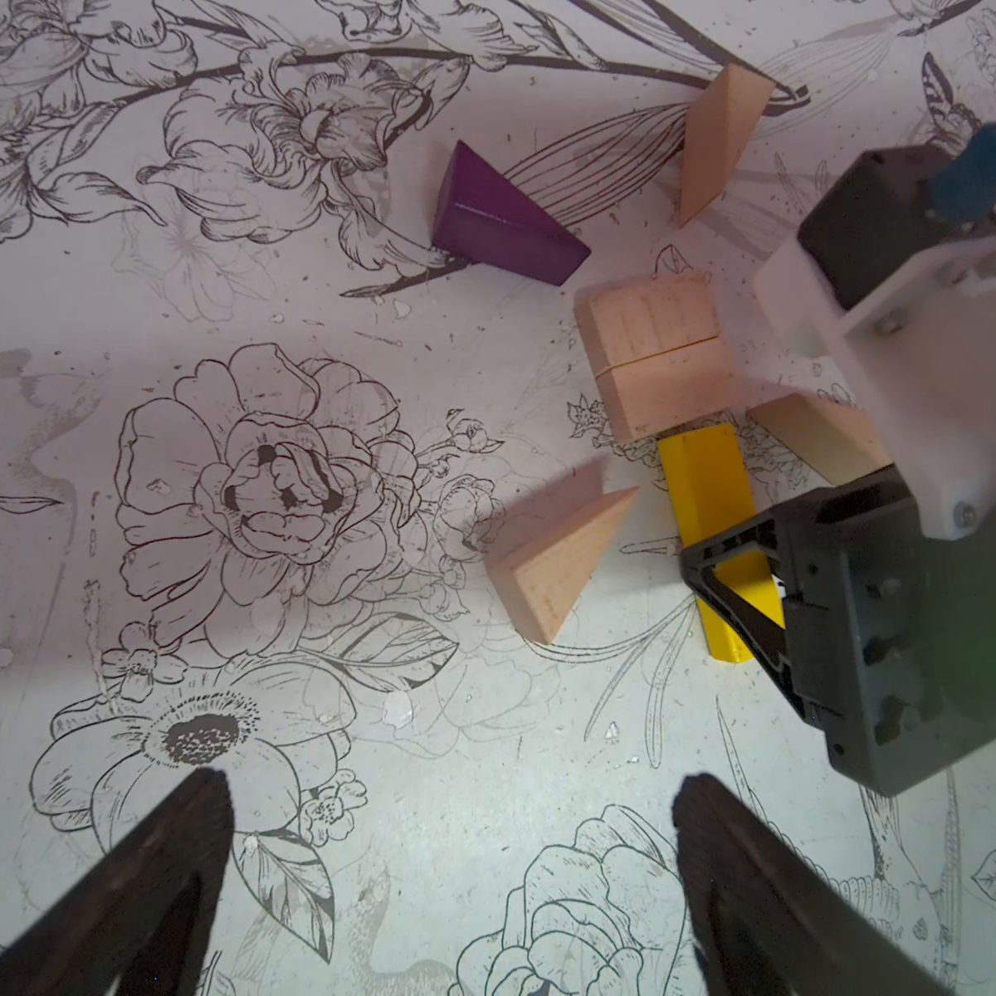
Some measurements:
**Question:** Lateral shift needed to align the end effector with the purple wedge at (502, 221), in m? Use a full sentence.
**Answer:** In the left-right direction, the purple wedge at (502, 221) is displaced from the claw by 0.017 metres to the right.

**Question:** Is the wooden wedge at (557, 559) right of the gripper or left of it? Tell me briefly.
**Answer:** The wooden wedge at (557, 559) lies to the gripper's right.

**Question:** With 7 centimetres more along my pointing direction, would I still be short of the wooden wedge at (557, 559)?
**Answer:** yep

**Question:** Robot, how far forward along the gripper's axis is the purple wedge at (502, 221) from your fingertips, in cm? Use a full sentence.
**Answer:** To be level with the purple wedge at (502, 221), the gripper must still advance 16.5 centimetres.

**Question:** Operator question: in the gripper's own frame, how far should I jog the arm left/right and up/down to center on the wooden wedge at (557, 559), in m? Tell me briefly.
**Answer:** Move 0.035 metres to the right and 0.021 metres down.

